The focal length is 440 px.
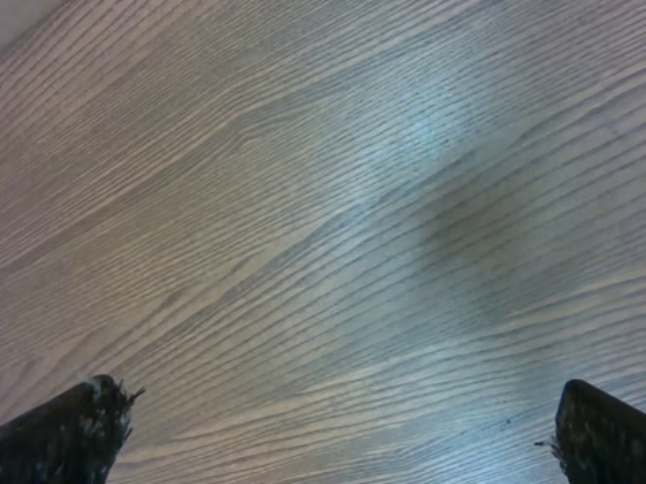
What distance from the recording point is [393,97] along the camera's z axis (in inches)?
12.16

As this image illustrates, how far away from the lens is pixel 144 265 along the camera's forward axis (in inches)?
15.20

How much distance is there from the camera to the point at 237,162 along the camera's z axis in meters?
0.349

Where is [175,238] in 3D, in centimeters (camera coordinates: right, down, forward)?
(-12.3, -0.3, 37.4)

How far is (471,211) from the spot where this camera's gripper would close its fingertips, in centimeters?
24.1

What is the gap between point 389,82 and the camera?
1.010 feet

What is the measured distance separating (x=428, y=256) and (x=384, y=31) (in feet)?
0.536

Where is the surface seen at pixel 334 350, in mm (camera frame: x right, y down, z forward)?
(10, 87, 351)

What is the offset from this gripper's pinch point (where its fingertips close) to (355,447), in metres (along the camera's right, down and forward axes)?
(0.023, 0.135, 0.264)

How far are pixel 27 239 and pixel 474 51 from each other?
1.367 feet

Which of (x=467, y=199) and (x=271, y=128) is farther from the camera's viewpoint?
(x=271, y=128)

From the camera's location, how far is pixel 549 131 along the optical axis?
0.933 ft

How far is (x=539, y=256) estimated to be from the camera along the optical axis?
0.978ft

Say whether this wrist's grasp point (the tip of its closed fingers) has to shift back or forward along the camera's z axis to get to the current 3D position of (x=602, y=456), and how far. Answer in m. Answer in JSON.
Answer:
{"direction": "back", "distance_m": 0.018}

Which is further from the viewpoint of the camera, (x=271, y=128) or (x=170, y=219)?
(x=170, y=219)

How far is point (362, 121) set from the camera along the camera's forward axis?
1.040ft

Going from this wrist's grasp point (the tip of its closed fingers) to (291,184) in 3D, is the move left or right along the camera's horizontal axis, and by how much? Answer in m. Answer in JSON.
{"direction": "left", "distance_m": 0.029}

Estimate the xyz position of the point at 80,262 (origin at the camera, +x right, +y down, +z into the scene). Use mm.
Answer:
(-218, 19, 404)

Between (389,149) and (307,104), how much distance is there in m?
0.071

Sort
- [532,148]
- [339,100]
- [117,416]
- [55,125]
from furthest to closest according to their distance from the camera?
[55,125] > [339,100] > [532,148] > [117,416]

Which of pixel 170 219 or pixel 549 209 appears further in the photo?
pixel 170 219

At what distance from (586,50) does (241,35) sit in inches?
9.52

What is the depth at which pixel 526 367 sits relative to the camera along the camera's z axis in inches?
12.28

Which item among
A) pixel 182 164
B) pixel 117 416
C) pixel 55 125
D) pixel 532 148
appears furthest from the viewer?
pixel 55 125

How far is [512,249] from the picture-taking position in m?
0.302

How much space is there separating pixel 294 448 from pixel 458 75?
324 mm

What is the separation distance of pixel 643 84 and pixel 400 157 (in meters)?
0.162
